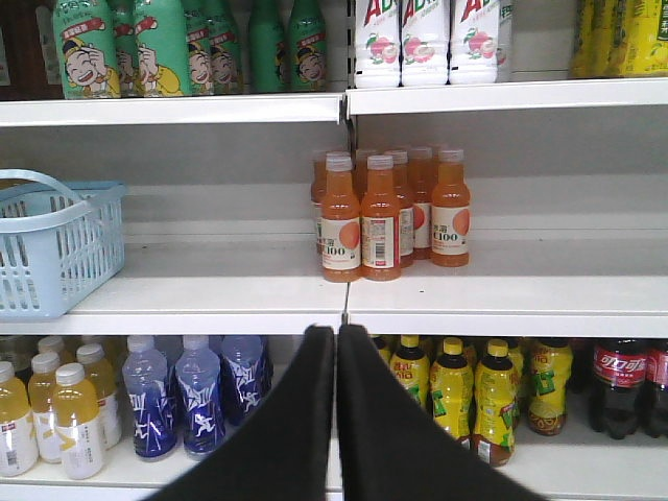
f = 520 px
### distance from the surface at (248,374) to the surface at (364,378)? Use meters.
0.876 m

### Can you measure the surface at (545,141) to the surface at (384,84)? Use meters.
0.413 m

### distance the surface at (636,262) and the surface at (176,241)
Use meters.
0.848 m

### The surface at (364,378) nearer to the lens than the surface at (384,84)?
yes

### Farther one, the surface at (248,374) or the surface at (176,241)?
the surface at (176,241)

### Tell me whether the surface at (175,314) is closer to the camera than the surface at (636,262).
yes

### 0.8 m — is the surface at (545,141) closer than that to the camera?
no

